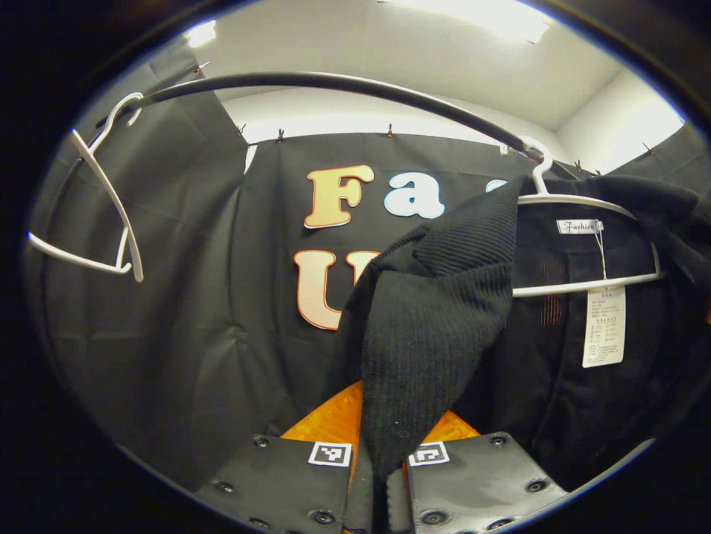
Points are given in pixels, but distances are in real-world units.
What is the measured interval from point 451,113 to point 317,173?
2.832 ft

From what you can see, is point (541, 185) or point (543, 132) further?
point (543, 132)

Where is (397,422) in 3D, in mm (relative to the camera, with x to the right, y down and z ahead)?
(15, 70, 74)

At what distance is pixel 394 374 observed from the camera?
9.0cm

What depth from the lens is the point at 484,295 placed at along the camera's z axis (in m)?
0.108

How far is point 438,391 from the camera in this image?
0.272ft

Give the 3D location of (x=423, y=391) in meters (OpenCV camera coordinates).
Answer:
(0.027, 0.059, 0.083)

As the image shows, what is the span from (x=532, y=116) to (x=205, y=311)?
288.6 centimetres

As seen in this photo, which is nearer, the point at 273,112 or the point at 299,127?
the point at 299,127

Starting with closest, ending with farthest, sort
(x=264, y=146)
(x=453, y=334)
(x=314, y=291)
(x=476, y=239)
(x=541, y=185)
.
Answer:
1. (x=453, y=334)
2. (x=476, y=239)
3. (x=541, y=185)
4. (x=314, y=291)
5. (x=264, y=146)

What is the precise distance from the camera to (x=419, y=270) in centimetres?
13.5

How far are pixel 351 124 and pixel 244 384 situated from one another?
150.7cm

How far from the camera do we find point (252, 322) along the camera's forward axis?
827mm

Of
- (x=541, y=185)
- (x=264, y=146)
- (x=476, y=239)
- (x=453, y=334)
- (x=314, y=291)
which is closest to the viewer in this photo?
(x=453, y=334)

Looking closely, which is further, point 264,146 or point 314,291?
point 264,146

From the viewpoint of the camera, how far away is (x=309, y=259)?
0.840 m

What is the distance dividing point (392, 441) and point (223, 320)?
88.0cm

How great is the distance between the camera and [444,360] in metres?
0.090

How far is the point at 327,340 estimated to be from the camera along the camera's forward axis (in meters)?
0.791

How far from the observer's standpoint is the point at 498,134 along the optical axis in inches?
6.77

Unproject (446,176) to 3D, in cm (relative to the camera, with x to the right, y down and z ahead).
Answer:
(36.8, -43.3, 86.8)

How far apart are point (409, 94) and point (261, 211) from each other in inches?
35.33

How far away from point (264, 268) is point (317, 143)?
725mm
